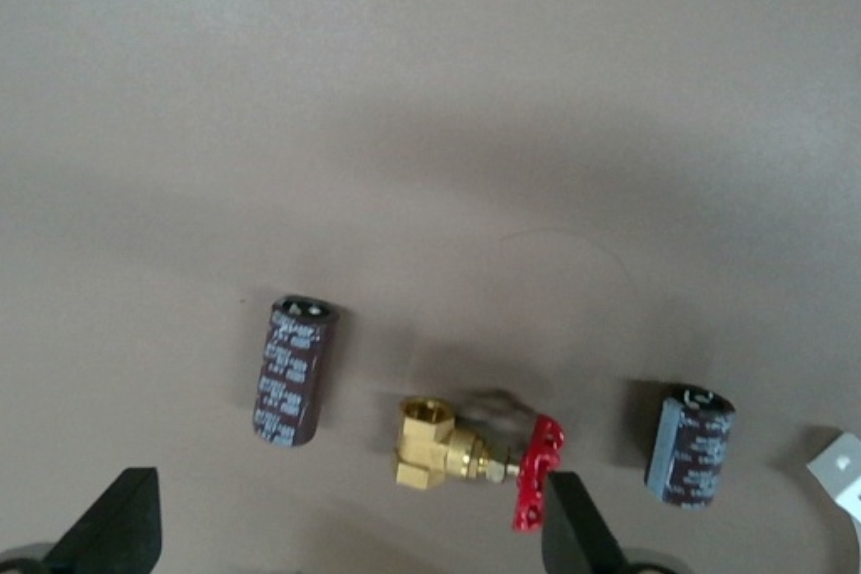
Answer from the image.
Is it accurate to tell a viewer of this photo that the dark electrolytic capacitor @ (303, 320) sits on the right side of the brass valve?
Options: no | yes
no
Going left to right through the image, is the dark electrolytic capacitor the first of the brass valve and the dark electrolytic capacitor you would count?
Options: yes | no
yes
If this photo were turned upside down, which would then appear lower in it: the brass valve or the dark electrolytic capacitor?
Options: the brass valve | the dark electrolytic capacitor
the dark electrolytic capacitor
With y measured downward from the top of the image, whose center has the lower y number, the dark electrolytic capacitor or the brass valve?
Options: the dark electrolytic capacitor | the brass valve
the dark electrolytic capacitor
